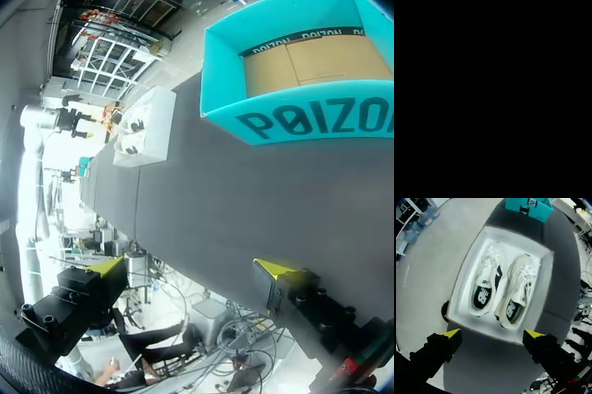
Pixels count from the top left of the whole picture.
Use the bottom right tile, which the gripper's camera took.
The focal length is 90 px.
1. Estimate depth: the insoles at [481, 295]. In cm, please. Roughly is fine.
30 centimeters.
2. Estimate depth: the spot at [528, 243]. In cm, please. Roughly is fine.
29 centimeters.
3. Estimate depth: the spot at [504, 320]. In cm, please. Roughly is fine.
25 centimeters.
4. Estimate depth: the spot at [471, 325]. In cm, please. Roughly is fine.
27 centimeters.
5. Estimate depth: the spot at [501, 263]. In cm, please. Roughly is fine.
29 centimeters.
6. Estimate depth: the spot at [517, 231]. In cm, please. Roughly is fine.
35 centimeters.
